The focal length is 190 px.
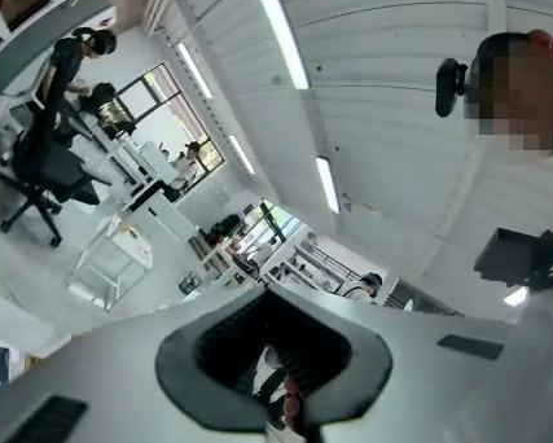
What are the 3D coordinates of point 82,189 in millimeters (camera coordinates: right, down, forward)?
(-1048, -125, 768)

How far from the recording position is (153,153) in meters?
2.073

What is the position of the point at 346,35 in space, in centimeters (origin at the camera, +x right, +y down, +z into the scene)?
(73.3, -175.5, 133.2)

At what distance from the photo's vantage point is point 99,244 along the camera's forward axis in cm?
105.3

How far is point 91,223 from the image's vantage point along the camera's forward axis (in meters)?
1.109

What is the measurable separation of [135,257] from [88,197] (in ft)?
1.445

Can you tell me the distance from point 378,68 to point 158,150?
266.3 centimetres

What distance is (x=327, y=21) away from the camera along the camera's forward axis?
1.309 m

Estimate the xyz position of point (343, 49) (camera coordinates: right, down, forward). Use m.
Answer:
(0.728, -1.687, 1.466)

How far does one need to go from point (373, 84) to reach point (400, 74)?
0.288m

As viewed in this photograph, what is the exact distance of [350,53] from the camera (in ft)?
4.781

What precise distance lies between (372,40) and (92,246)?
109.78 inches

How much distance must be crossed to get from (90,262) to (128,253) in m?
0.258

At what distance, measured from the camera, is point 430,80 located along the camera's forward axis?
1.205m

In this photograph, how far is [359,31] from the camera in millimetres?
1236

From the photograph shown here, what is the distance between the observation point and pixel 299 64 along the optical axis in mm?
1376

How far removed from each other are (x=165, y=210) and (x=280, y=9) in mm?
1743

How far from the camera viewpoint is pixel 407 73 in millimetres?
1283
